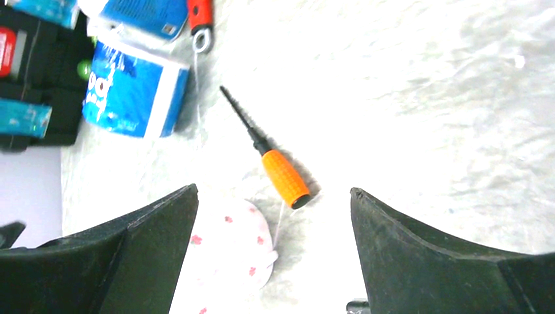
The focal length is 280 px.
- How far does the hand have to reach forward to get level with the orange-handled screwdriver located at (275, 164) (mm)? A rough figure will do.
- It's 95 millimetres.
